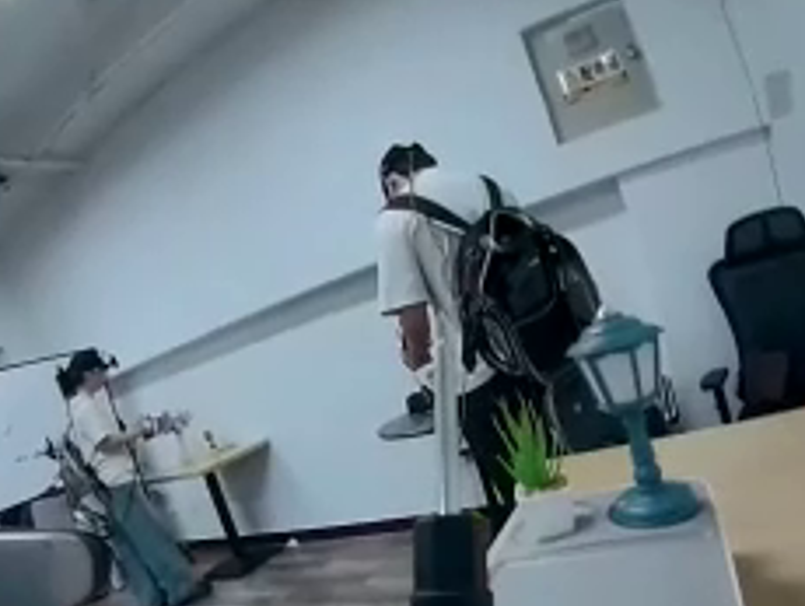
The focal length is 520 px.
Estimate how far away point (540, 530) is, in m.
0.476
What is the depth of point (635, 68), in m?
1.918
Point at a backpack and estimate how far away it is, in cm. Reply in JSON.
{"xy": [526, 295], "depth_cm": 122.9}
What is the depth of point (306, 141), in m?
2.571
